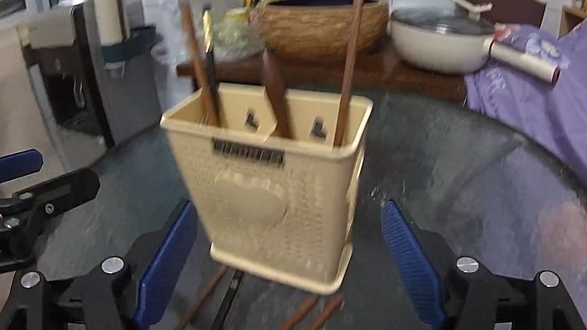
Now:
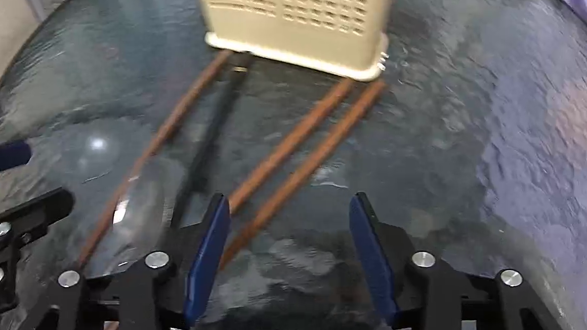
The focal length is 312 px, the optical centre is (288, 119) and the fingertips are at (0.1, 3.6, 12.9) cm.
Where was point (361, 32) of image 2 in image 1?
[321, 264]
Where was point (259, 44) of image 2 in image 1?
[248, 261]
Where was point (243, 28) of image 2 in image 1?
[235, 249]
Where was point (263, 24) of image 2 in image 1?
[249, 250]
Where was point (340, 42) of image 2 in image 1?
[307, 268]
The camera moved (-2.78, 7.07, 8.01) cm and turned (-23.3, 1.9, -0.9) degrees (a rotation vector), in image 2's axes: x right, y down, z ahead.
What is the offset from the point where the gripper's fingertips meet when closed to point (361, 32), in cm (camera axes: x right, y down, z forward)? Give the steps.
Match in image 1: (321, 264)
Lens distortion: too large to triangulate
Depth by eye: about 18.3 cm
Right of the camera: about 4.5 cm
Down from the camera: about -5.3 cm
From the fingertips = (right, down, depth) - fingertips = (4.5, -5.3, 18.3) - (0.1, 3.6, 12.9) = (4.4, -8.9, 5.4) cm
Between the fingers? no
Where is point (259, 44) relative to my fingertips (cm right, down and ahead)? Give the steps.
Match in image 1: (248, 261)
Lens distortion: too large to triangulate
Depth by eye: about 22.2 cm
Right of the camera = (x - centre x) * depth / focal length = (259 - 288) * 22.2 / 312 = -2.1 cm
Down from the camera = (y - centre y) * depth / focal length = (44 - 119) * 22.2 / 312 = -5.3 cm
From the fingertips = (right, down, depth) - fingertips = (-2.1, -5.3, 22.2) - (0.1, 3.6, 12.9) = (-2.2, -8.9, 9.3) cm
Between the fingers? no
